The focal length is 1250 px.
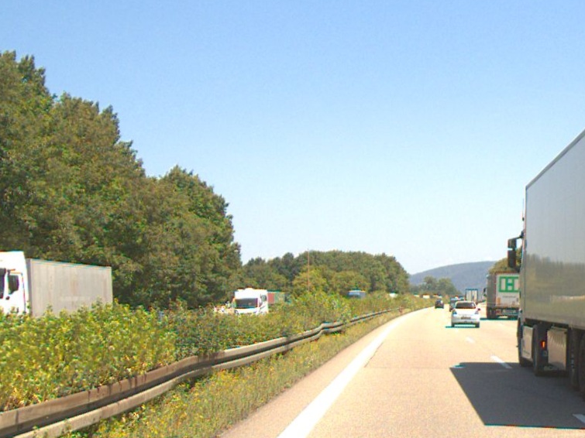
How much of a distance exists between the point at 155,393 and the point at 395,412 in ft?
14.6

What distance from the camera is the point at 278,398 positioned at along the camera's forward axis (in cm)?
1940

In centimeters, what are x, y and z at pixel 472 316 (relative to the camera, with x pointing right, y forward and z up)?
(1039, 7166, -534)

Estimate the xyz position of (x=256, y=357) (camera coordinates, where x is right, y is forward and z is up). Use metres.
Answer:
(-0.64, 22.63, -2.39)

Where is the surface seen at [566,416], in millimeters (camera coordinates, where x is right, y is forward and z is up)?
(3686, 16488, -2540)

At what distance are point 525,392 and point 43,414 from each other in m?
12.9

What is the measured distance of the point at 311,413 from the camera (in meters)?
16.9

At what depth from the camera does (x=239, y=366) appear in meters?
21.1

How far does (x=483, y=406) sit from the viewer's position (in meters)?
18.0

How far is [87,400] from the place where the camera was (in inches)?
423

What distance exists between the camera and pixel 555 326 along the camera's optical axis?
24.5m

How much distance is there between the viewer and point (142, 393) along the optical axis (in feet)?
42.8

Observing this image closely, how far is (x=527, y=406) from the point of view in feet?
58.9

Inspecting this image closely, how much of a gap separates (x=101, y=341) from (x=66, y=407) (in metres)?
1.41

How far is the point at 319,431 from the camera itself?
1456 cm
